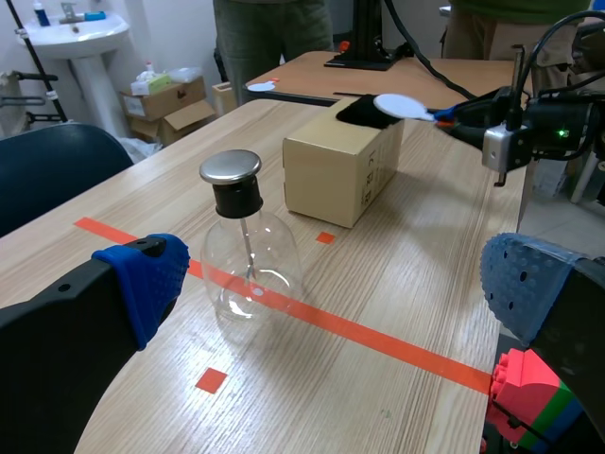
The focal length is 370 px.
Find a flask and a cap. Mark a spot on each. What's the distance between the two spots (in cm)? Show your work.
Flask: pixel (249, 250), depth ≈ 32.1 cm
Cap: pixel (232, 169), depth ≈ 28.7 cm
Offset across the image ≈ 6.4 cm
Depth offset = 32.1 − 28.7 = 3.4 cm
Total distance = √(offset across the image² + depth offset²) = √(6.4² + 3.4²) = 7.2 cm
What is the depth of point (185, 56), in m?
2.359
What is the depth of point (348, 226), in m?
0.469
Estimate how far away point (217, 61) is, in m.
2.435
